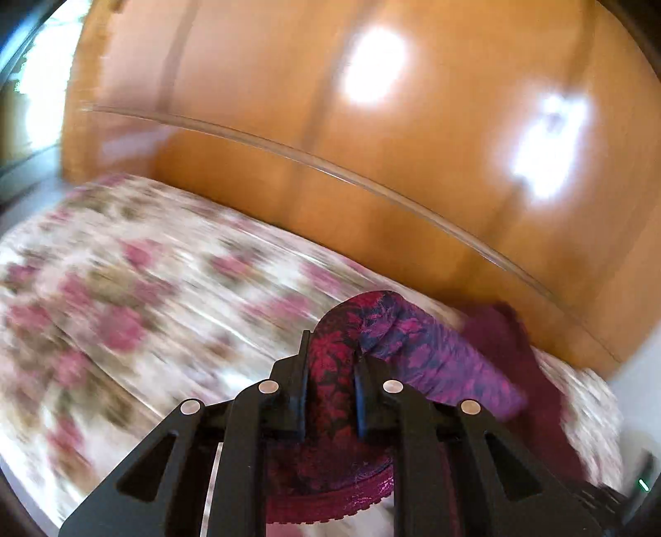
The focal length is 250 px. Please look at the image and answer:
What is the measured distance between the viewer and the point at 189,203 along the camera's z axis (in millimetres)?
404

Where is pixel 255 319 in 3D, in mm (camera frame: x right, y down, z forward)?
(-89, 52, 292)

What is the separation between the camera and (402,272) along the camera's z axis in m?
0.51

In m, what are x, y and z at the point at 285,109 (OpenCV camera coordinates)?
(-0.079, -0.296, 0.380)

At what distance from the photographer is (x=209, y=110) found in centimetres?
39.7

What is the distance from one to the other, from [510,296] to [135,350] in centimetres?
67.2

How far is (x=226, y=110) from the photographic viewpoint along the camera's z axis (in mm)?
393

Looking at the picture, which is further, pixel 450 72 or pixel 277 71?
pixel 277 71

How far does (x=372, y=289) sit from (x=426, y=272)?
0.16m

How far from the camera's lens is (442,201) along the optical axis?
41.4cm

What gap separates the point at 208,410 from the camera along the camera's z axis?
6.5 centimetres

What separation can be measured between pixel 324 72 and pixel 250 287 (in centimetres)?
36.9

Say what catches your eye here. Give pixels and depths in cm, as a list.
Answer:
- glossy wooden headboard (413, 165): 39.2 cm
- floral quilt (145, 289): 25.5 cm

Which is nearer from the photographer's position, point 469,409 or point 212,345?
point 469,409

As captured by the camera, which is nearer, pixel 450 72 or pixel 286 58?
pixel 450 72

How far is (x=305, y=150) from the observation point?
420 millimetres

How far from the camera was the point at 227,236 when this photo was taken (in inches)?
14.61

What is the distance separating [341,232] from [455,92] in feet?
1.12
